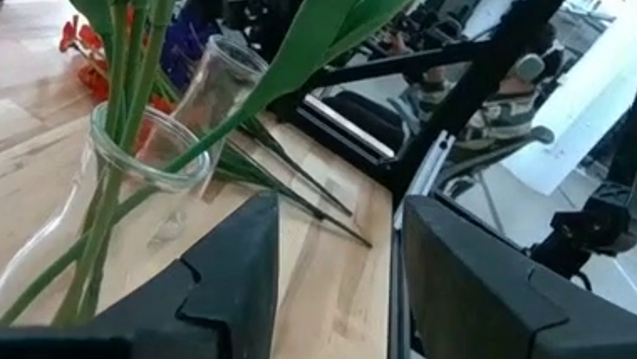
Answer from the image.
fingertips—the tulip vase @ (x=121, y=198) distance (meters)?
0.108
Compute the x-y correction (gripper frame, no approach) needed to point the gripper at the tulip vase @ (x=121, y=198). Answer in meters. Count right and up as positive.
[-0.072, -0.033]
